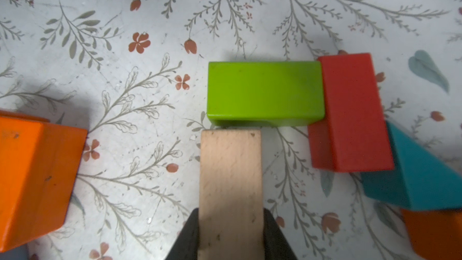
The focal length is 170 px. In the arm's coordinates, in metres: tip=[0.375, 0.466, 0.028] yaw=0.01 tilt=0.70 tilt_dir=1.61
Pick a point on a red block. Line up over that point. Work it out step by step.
Red block: at (349, 145)
Going straight down, the gripper lands at: (234, 219)
Error right in the picture: about 0.057 m
Error up in the picture: about 0.036 m
Picture right, in the arm's axes = (cos(yaw), sin(yaw)) = (cos(0.01), sin(0.01)) = (1.000, 0.010)
Picture up, in the arm's axes = (-sin(yaw), cos(yaw)) = (-0.010, 1.000)
Move = error right * picture right + error up * picture up = 0.057 * (1.000, 0.010) + 0.036 * (-0.010, 1.000) = (0.057, 0.037) m
New position = tip + move = (0.375, 0.466) + (0.057, 0.037) = (0.432, 0.503) m
Length of the move = sqrt(0.057^2 + 0.037^2) = 0.068 m
Lined up before the move (within 0.02 m)? 0.068 >= 0.02, so no
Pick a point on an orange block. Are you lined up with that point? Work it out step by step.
Orange block: at (39, 148)
Going straight down, the gripper lands at: (234, 219)
Error right in the picture: about -0.101 m
Error up in the picture: about 0.034 m
Picture right, in the arm's axes = (cos(yaw), sin(yaw)) = (cos(0.01), sin(0.01)) = (1.000, 0.010)
Picture up, in the arm's axes = (-sin(yaw), cos(yaw)) = (-0.010, 1.000)
Move = error right * picture right + error up * picture up = -0.101 * (1.000, 0.010) + 0.034 * (-0.010, 1.000) = (-0.101, 0.033) m
New position = tip + move = (0.375, 0.466) + (-0.101, 0.033) = (0.274, 0.499) m
Length of the move = sqrt((-0.101)^2 + 0.033^2) = 0.106 m
Lined up (within 0.02 m)? 0.106 >= 0.02, so no
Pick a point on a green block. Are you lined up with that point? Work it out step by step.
Green block: at (258, 94)
Going straight down, the gripper lands at: (234, 219)
Error right in the picture: about 0.013 m
Error up in the picture: about 0.060 m
Picture right, in the arm's axes = (cos(yaw), sin(yaw)) = (cos(0.01), sin(0.01)) = (1.000, 0.010)
Picture up, in the arm's axes = (-sin(yaw), cos(yaw)) = (-0.010, 1.000)
Move = error right * picture right + error up * picture up = 0.013 * (1.000, 0.010) + 0.060 * (-0.010, 1.000) = (0.012, 0.060) m
New position = tip + move = (0.375, 0.466) + (0.012, 0.060) = (0.387, 0.526) m
Length of the move = sqrt(0.012^2 + 0.060^2) = 0.061 m
Lined up (within 0.02 m)? 0.061 >= 0.02, so no
